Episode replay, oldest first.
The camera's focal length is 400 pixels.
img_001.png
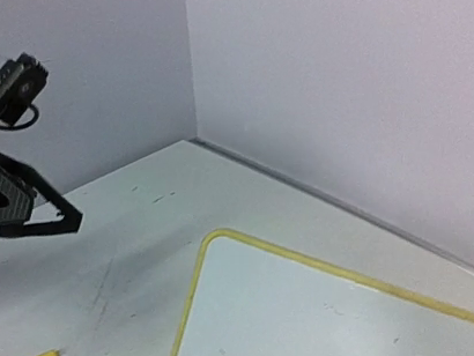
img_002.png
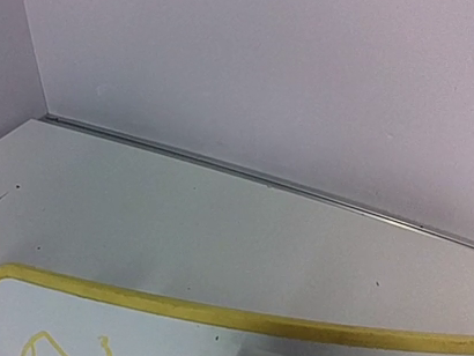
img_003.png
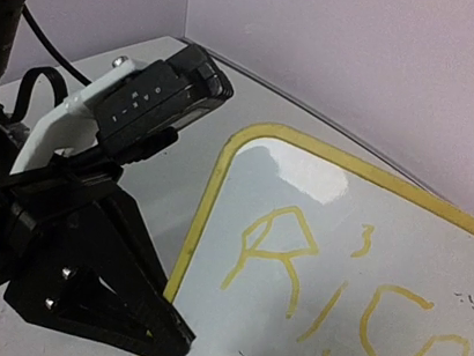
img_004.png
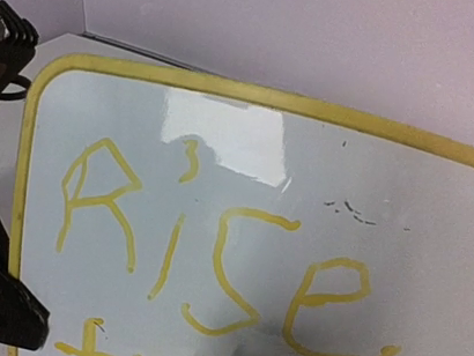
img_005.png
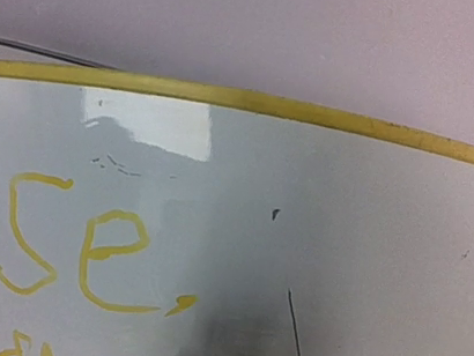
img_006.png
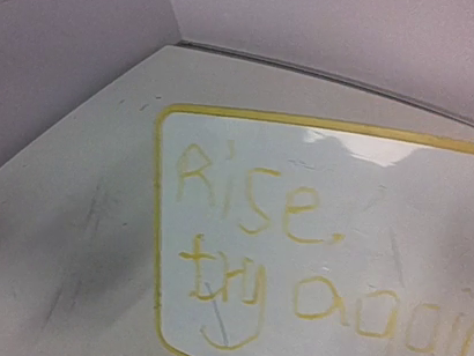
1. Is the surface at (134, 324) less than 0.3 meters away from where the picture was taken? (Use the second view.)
Yes
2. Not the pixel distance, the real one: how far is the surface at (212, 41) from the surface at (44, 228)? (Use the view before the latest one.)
0.430 meters
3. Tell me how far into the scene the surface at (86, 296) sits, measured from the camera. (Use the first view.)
0.489 meters
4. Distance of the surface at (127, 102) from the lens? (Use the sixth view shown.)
0.684 meters
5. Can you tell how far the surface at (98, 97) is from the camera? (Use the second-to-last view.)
0.113 meters
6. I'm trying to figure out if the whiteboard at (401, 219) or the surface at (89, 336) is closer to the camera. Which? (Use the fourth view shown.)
The whiteboard at (401, 219)
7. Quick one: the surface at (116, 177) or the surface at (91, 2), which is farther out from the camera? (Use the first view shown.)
The surface at (116, 177)
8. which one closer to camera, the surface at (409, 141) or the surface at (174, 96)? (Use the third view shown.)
The surface at (174, 96)
